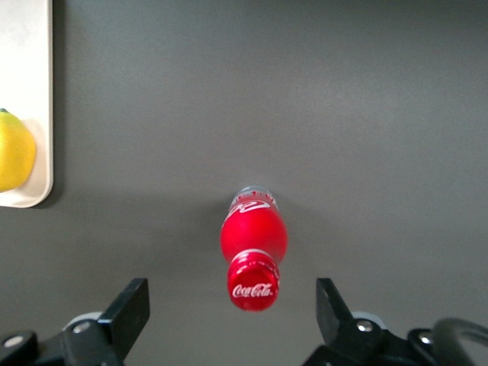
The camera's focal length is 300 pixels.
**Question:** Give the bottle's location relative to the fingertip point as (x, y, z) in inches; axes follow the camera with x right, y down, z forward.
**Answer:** 0.5, -0.8, 1.3

